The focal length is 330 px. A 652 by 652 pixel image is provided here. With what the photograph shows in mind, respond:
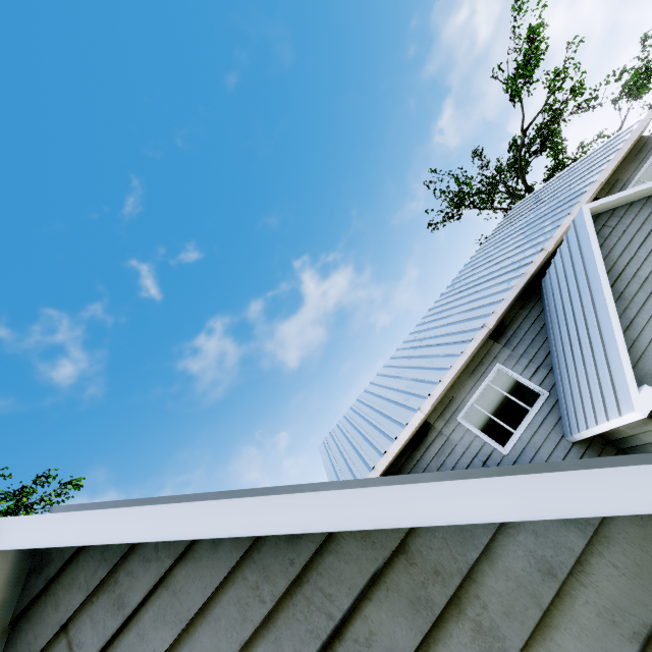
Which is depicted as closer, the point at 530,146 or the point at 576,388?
the point at 576,388

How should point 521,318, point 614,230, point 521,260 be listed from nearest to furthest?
point 614,230 < point 521,318 < point 521,260

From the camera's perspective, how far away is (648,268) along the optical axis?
6.26 metres

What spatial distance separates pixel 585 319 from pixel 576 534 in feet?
23.3

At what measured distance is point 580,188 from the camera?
10.5 meters

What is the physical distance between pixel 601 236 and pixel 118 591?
29.9ft

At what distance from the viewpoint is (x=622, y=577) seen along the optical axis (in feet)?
3.84

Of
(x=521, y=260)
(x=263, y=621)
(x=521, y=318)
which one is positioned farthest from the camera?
(x=521, y=260)

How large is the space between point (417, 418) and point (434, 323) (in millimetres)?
5775

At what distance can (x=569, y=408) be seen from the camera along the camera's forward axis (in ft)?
25.1

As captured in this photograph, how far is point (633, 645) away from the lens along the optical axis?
1.09 meters

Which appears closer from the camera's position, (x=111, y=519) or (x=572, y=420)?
(x=111, y=519)

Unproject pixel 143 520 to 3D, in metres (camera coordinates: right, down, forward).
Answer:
(-0.83, 0.88, 1.48)

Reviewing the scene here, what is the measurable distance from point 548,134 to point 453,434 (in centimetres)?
2402

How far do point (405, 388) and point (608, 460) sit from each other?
9245 millimetres

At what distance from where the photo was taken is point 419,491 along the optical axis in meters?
1.21

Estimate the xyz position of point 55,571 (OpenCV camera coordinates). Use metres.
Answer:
(-1.50, 1.36, 1.81)

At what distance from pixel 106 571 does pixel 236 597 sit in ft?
2.57

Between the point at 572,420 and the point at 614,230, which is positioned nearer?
the point at 614,230

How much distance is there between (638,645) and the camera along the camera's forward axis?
3.57ft

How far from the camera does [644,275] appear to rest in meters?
6.23

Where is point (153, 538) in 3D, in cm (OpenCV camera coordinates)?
(-76, 93, 143)

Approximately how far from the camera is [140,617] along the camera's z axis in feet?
5.22
